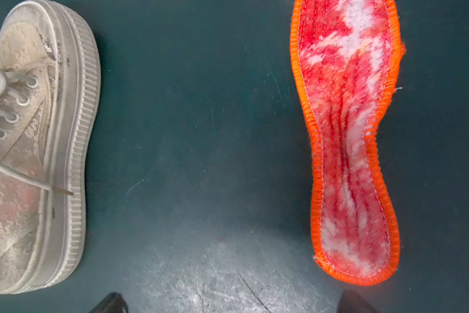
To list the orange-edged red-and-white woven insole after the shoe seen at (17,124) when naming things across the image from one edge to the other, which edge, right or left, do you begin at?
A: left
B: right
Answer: A
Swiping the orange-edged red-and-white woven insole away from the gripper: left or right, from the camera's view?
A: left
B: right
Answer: B
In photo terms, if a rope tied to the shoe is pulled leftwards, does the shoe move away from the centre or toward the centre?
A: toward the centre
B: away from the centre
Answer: B
